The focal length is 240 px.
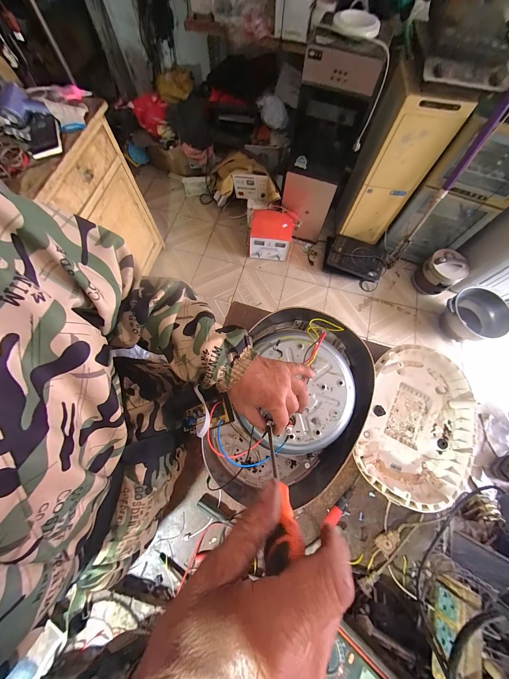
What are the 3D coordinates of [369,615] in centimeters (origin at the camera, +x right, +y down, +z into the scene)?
(21.9, 52.3, 44.7)

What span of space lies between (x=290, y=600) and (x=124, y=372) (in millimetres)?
386

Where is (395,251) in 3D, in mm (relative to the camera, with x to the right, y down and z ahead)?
(874, -546, 1466)

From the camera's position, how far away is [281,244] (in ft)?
4.592

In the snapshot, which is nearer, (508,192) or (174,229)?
(508,192)

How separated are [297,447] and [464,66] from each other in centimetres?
133.5

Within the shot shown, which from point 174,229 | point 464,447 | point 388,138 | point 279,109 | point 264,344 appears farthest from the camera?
point 174,229

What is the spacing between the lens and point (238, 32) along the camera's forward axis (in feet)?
2.882

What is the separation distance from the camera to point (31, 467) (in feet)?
0.568

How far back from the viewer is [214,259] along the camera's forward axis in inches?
61.46

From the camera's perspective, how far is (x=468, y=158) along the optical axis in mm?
1047

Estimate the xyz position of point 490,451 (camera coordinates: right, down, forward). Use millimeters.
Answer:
(1345, 635, 1342)

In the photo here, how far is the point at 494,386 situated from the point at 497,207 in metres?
1.011

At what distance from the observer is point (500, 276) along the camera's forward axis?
137.0 centimetres

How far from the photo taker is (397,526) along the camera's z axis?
0.502 meters

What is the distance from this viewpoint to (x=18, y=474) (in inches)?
6.44

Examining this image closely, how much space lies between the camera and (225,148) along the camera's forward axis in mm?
1342

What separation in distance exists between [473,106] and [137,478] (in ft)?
5.230

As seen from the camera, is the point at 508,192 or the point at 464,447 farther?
the point at 508,192

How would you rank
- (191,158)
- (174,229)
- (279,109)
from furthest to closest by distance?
(174,229) > (191,158) > (279,109)

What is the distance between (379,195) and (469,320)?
916 millimetres

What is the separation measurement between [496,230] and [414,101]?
880 mm
